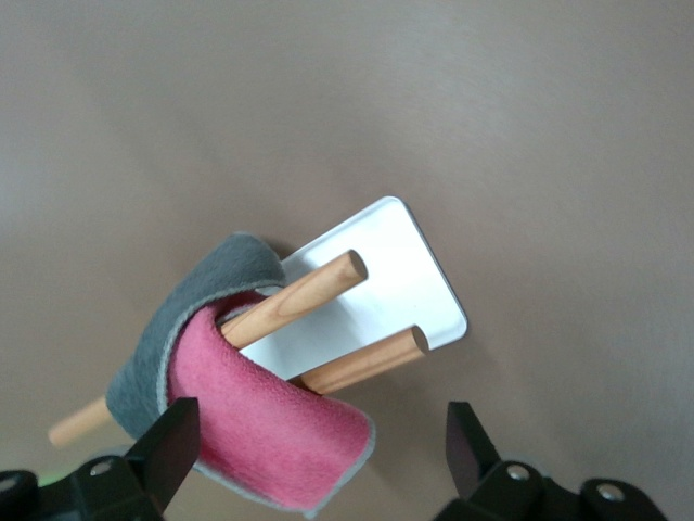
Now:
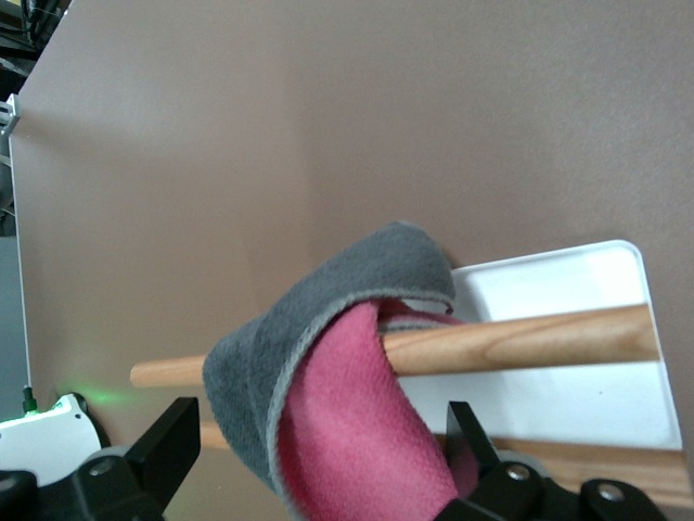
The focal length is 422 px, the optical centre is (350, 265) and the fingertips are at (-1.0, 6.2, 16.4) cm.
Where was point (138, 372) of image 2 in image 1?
[56, 433]
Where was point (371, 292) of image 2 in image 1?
[206, 299]
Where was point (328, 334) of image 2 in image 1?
[182, 339]
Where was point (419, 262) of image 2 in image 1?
[244, 263]
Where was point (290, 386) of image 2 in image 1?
[167, 385]
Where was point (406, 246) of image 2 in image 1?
[234, 254]
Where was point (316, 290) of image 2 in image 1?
[168, 312]
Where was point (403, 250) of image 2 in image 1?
[232, 257]
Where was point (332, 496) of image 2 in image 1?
[235, 450]
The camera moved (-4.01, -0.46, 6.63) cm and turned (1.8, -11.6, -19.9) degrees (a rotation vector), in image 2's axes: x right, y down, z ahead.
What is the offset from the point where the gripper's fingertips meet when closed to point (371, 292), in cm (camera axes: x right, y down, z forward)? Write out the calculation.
In image 1: (206, 299)
Lens distortion: small
With the camera's turn undone = (206, 299) rotated by (-1.8, 11.6, 19.9) degrees = (290, 276)
Disparity in x = 290 - 371 = -81 px
Pixels from centre = 290 - 350 = -60 px
Depth = (focal length * move right - pixels from centre * move ahead) / disparity = (422 * (-4.01) - (-60) * 6.63) / (-81) = (-1692.22 - (-397.8)) / (-81) = -1294.42 / (-81) = 16.0 cm
Right of the camera = (x - centre x) * depth / focal length = (371 - 350) * 16.0 / 422 = 0.8 cm
Down from the camera = (y - centre y) * depth / focal length = (292 - 265) * 16.0 / 422 = 1.0 cm
Offset = (right, down, depth) - fingertips = (0.8, 1.0, 16.0) - (-1.0, 6.2, 16.4) = (1.8, -5.2, -0.4) cm
If I closed now, would that point be between the fingertips? no
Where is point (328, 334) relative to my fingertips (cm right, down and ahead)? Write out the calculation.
In image 1: (182, 339)
Lens distortion: small
With the camera's turn undone = (182, 339) rotated by (-1.8, 11.6, 19.9) degrees = (257, 304)
Disparity in x = 257 - 328 = -71 px
Pixels from centre = 257 - 350 = -93 px
Depth = (focal length * move right - pixels from centre * move ahead) / disparity = (422 * (-4.01) - (-93) * 6.63) / (-71) = (-1692.22 - (-616.59)) / (-71) = -1075.63 / (-71) = 15.1 cm
Right of the camera = (x - centre x) * depth / focal length = (328 - 350) * 15.1 / 422 = -0.8 cm
Down from the camera = (y - centre y) * depth / focal length = (334 - 265) * 15.1 / 422 = 2.5 cm
Offset = (right, down, depth) - fingertips = (-0.8, 2.5, 15.1) - (-1.0, 6.2, 16.4) = (0.2, -3.7, -1.3) cm
If I closed now, would that point be between the fingertips? no
